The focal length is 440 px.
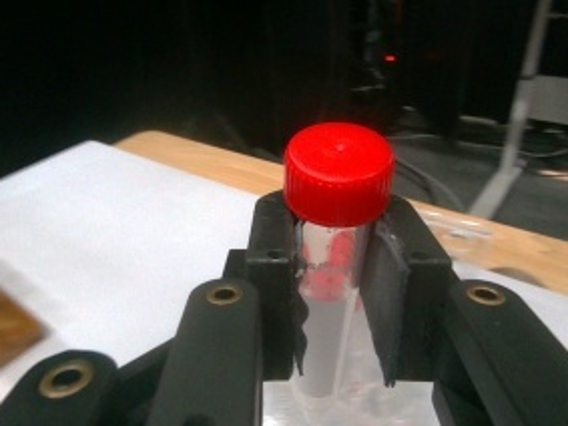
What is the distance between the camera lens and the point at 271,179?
20.56 inches

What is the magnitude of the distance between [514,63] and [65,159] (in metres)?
1.905

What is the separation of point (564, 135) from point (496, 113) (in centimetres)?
29.9

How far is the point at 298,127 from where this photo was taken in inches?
63.97

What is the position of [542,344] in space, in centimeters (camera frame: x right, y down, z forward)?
(3.4, 1.7, 5.7)

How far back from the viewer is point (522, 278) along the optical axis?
35.9cm

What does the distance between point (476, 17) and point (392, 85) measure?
0.583 m

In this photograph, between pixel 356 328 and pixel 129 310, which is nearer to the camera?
pixel 356 328

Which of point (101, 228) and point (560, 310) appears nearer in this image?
point (560, 310)

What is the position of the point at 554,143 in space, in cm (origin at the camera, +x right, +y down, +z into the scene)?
(112.2, -28.7, 178.5)

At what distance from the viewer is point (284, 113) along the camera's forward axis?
160.9cm

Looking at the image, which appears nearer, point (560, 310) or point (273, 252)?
point (273, 252)

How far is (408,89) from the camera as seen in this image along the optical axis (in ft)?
6.604

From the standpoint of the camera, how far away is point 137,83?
4.629 ft

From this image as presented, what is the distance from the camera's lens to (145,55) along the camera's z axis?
4.628ft

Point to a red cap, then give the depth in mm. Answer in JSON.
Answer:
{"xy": [340, 171], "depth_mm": 73}

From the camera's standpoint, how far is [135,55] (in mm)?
1374
